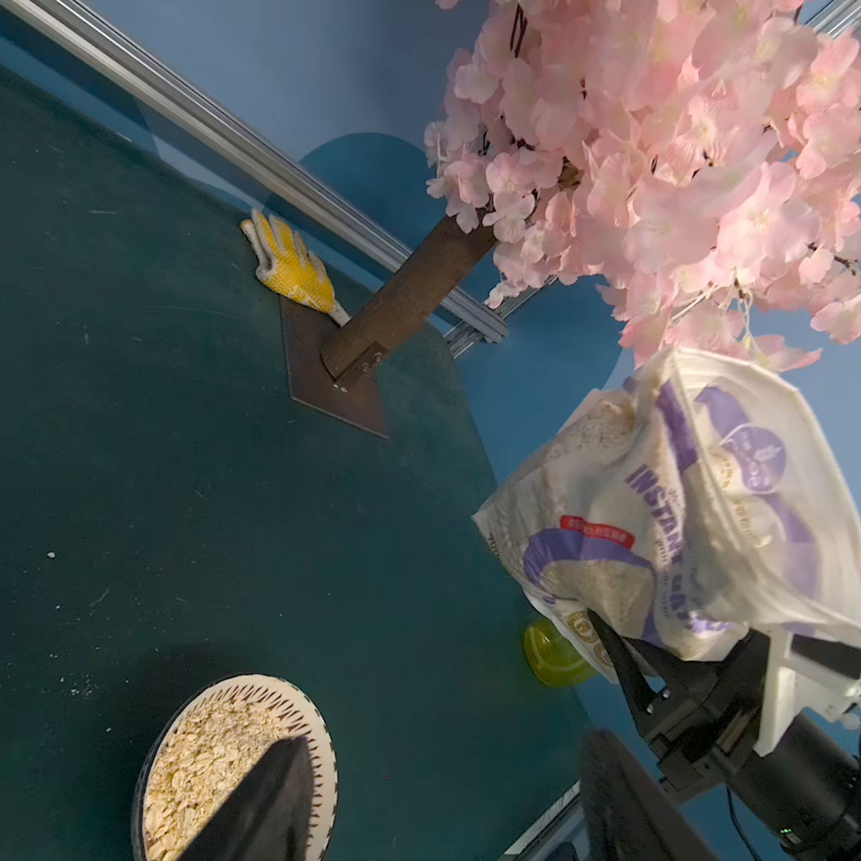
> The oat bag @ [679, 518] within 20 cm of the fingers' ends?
yes
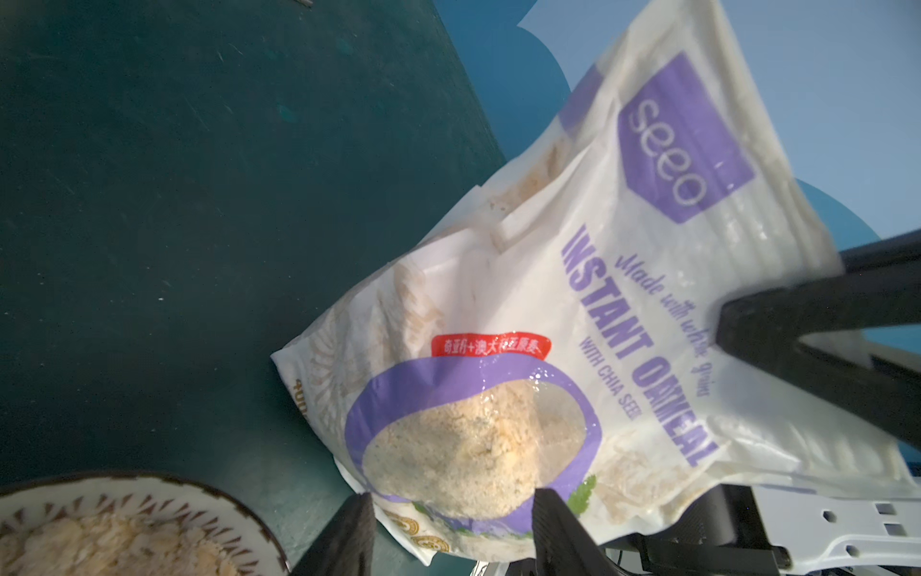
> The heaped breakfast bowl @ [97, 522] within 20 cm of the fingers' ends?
yes
